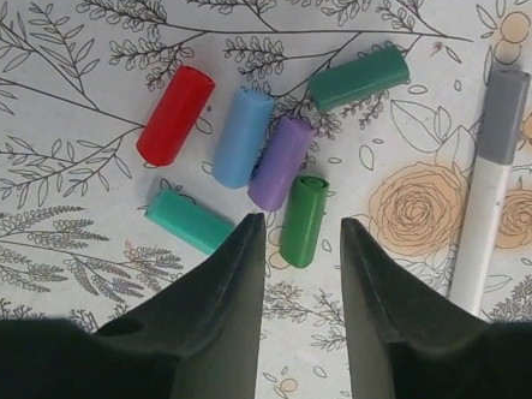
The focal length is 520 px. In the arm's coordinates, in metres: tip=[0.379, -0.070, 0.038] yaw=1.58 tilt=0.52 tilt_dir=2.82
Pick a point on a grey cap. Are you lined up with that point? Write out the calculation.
Grey cap: pixel (504, 119)
Where the gripper would land: (293, 190)
Gap right in the picture ≈ 0.071 m
Gap up in the picture ≈ 0.022 m
Picture right, in the arm's axes = (cos(yaw), sin(yaw)) = (cos(1.58), sin(1.58)) = (-0.009, 1.000)
Picture up, in the arm's axes = (-sin(yaw), cos(yaw)) = (-1.000, -0.009)
Move = gap right × picture right + gap up × picture up = 0.071 × (-0.009, 1.000) + 0.022 × (-1.000, -0.009) = (-0.023, 0.071) m
New position = tip + move = (0.379, -0.070) + (-0.023, 0.071) = (0.356, 0.001) m
Length of the move = √((-0.023)² + 0.071²) = 0.075 m
Lined up (within 0.02 m)? 0.075 ≥ 0.02, so no
